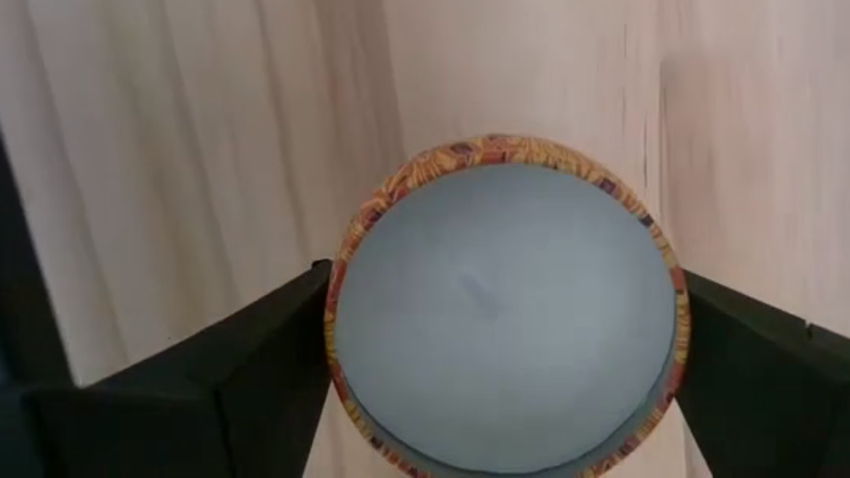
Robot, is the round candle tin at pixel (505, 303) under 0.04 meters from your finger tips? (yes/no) yes
